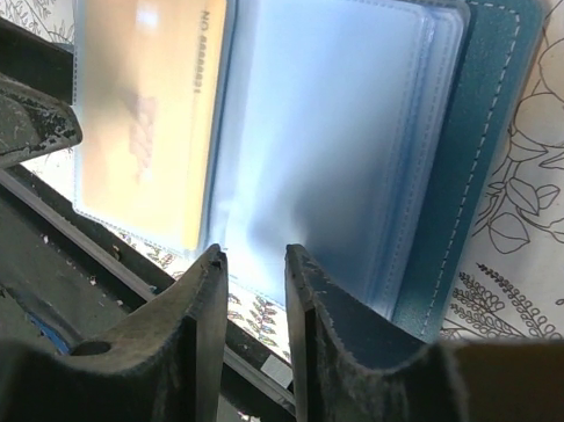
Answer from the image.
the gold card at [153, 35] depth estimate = 16 centimeters
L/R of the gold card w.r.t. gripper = left
